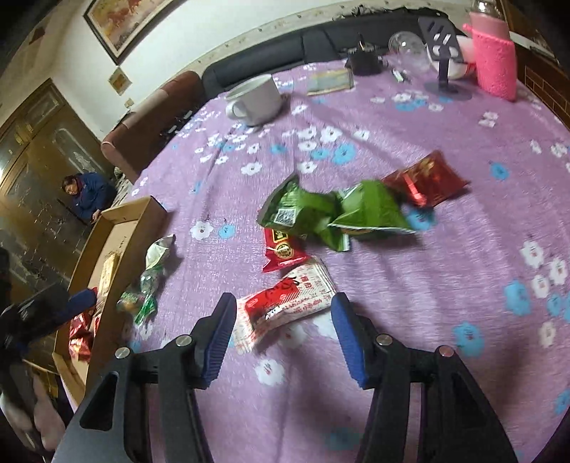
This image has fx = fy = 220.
Tell me how far into the scene pixel (314, 346) sits, measured from the camera. Give it in cm.
12.0
Could you work out the distance between the small red packet at (282, 251) and pixel (470, 222) (cm)?
13.8
Which has the larger depth value, the dark red packet at (427, 180) or pixel (425, 113)?
pixel (425, 113)
In this image, which is closer: pixel (386, 125) or the white mug?
pixel (386, 125)
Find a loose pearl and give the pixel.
not in frame
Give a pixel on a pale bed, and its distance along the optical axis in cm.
no pale bed in this image
